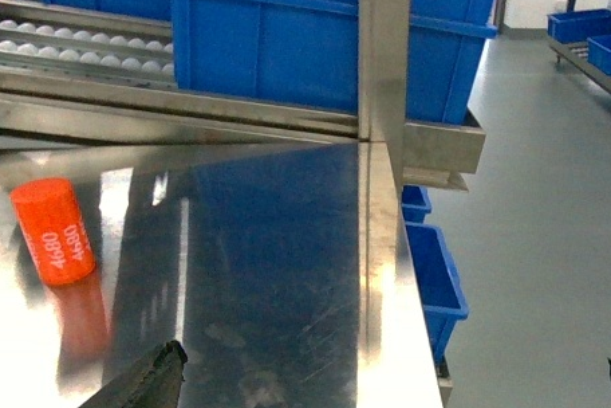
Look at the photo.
The capacitor lies roughly 43.1cm from the fingertips.
